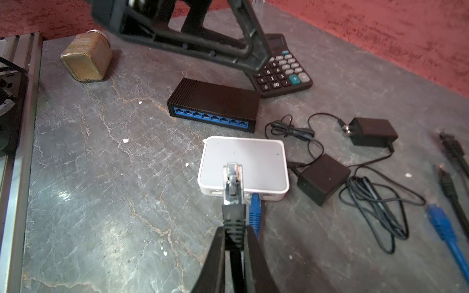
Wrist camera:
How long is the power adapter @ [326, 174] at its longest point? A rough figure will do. 0.05 m.
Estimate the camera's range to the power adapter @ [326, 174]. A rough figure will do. 0.19 m.
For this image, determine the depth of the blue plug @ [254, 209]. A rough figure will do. 0.17 m.
